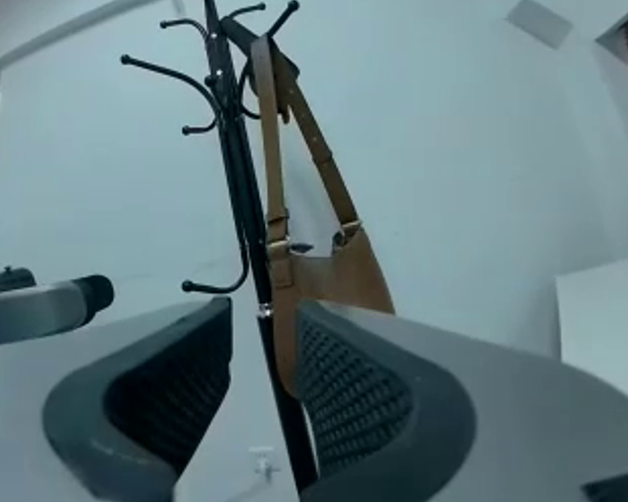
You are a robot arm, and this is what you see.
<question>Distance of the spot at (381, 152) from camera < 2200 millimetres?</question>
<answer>yes</answer>
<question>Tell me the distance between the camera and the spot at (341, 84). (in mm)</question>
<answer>891 millimetres</answer>
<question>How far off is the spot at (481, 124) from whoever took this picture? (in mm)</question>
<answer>914 millimetres</answer>
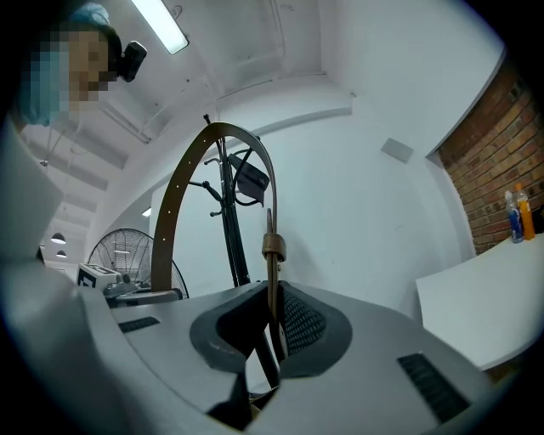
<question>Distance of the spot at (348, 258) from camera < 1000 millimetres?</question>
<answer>yes</answer>
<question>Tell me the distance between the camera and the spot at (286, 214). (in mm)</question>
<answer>788 millimetres</answer>
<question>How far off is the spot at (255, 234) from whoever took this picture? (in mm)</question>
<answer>795 millimetres</answer>
